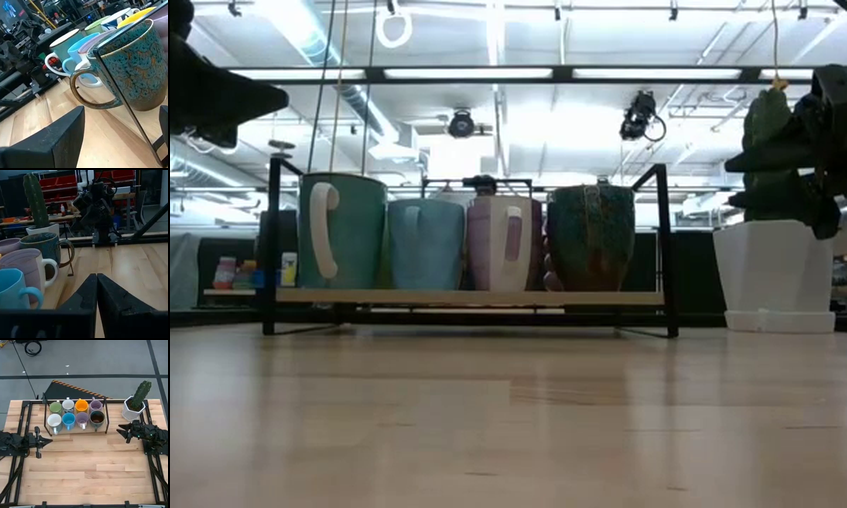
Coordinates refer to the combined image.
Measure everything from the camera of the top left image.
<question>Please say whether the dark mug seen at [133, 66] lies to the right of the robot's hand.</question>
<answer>yes</answer>
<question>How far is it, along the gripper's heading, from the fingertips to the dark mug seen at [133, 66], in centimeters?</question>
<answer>10.9</answer>
